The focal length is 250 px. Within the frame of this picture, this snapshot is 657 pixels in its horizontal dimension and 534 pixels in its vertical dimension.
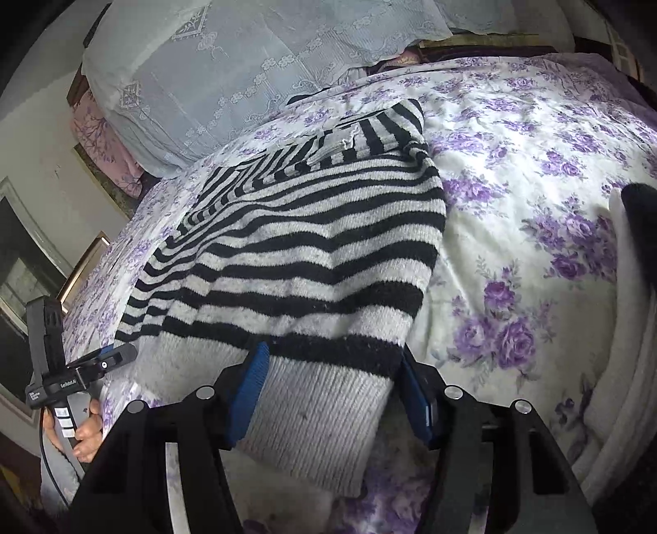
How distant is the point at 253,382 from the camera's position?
0.09m

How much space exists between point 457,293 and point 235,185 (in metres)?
0.34

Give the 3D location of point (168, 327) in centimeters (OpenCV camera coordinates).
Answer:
(-13.0, 3.8, 17.1)

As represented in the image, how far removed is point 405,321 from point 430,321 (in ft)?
0.05

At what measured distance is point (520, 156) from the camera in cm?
15.2

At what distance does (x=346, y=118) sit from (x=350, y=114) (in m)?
0.08

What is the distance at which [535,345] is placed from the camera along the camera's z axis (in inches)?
3.09

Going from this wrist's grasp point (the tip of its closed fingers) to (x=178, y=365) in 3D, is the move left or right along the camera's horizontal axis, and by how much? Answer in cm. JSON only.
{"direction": "left", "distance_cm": 10.7}

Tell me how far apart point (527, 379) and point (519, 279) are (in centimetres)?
4.9

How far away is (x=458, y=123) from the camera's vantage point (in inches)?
9.06

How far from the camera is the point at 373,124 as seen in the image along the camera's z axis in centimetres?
28.8

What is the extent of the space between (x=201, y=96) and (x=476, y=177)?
1003 millimetres

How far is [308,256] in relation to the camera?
0.17m

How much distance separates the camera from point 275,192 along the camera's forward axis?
26.0cm

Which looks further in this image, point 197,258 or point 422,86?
point 422,86

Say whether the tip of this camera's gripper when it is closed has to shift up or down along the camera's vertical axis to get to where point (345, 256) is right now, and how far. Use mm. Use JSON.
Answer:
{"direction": "up", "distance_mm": 51}

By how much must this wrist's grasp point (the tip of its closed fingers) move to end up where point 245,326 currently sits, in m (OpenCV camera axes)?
(-0.053, -0.008, 0.018)

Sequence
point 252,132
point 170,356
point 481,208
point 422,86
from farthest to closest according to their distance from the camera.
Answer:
point 252,132, point 422,86, point 170,356, point 481,208

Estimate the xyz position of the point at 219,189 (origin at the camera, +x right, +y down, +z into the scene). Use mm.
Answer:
(-195, -158, 394)

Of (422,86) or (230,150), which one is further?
(230,150)

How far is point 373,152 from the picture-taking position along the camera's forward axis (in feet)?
0.76

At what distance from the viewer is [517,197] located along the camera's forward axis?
0.13m

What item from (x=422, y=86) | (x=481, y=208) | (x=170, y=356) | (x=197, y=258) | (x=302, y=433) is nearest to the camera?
(x=302, y=433)

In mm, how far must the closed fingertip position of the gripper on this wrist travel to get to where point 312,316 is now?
20

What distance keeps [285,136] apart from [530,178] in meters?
0.54

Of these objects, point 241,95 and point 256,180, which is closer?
point 256,180

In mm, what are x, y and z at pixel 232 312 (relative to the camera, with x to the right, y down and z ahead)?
(-65, 22, 160)
